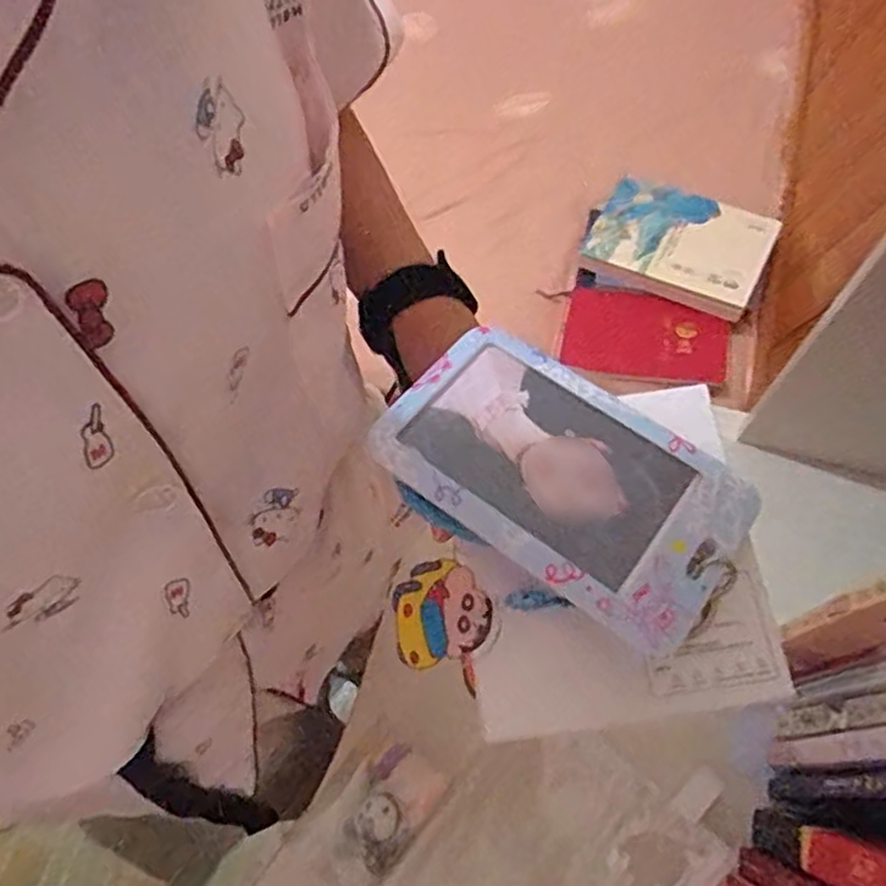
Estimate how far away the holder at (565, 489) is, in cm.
23.1
